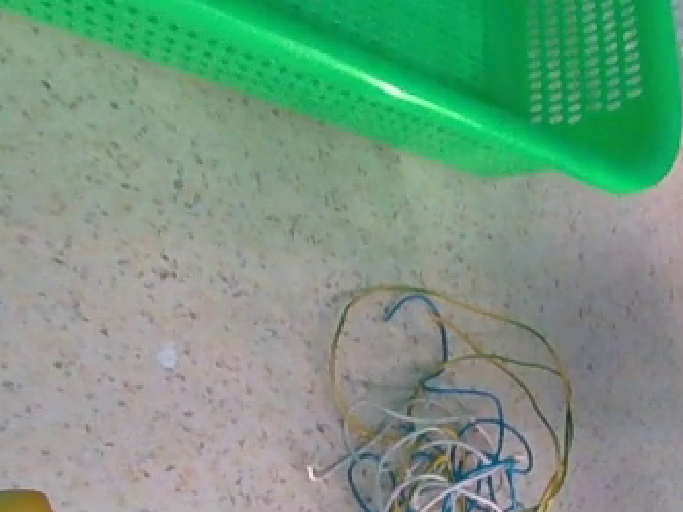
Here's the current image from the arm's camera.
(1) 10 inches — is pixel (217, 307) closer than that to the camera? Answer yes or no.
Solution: no
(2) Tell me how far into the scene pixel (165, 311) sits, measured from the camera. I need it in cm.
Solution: 32.1 centimeters.
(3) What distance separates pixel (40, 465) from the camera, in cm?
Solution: 28.3 centimeters from the camera.
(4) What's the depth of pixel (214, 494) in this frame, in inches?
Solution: It's 12.4 inches away.
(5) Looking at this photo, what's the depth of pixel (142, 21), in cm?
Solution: 28.5 centimeters.
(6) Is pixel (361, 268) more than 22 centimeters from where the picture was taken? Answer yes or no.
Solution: yes
